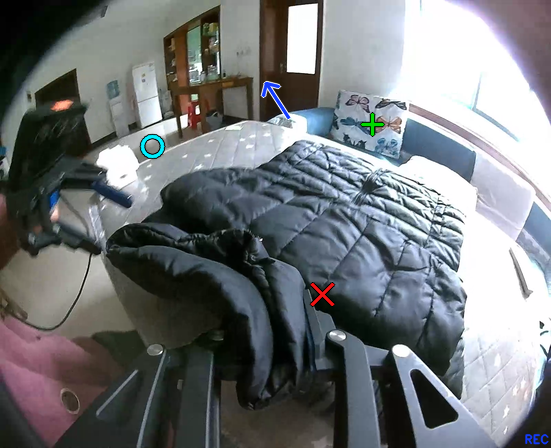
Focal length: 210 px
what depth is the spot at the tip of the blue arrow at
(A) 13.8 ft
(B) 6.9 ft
B
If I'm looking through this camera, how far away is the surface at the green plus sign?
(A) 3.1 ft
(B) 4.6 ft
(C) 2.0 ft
B
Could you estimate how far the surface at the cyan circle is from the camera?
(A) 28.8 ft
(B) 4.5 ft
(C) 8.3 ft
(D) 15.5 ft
C
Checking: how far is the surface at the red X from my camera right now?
0.6 ft
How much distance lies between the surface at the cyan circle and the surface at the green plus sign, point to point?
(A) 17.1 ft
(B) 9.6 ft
B
